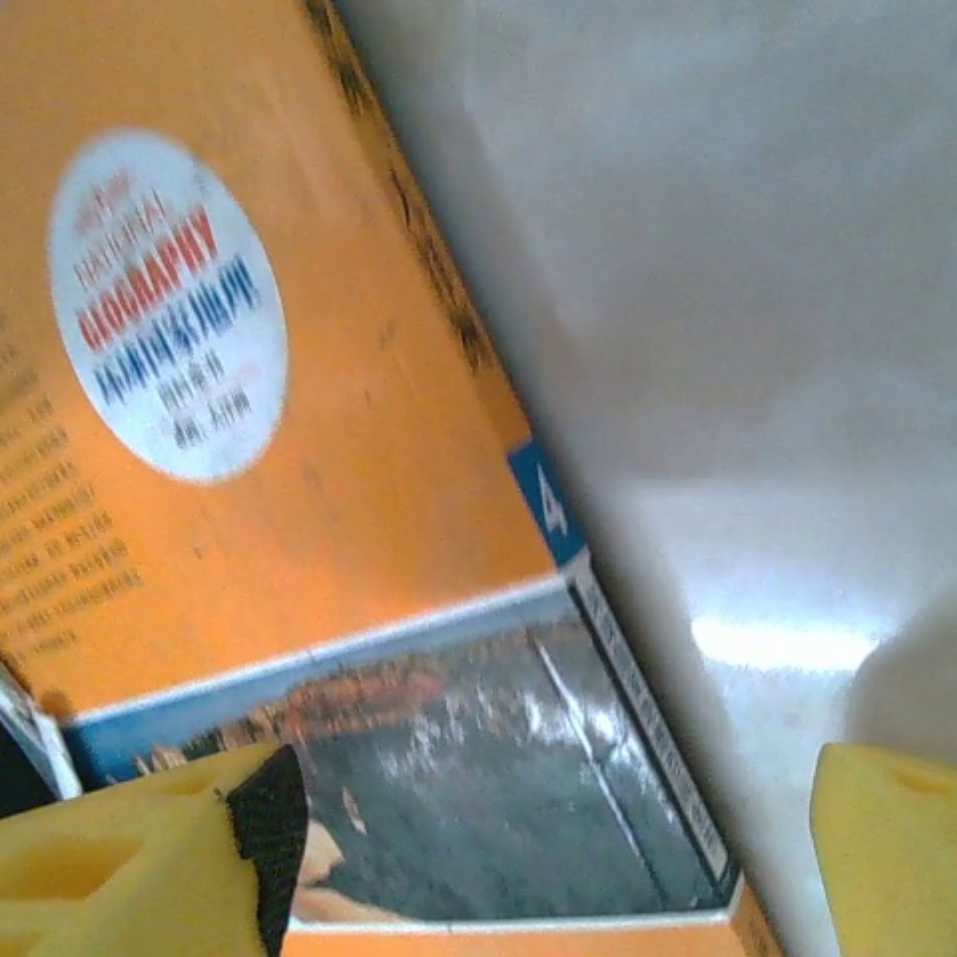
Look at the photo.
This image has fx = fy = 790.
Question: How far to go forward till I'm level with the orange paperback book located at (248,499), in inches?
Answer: approx. 1.5 in

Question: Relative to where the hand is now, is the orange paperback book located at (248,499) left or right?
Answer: left

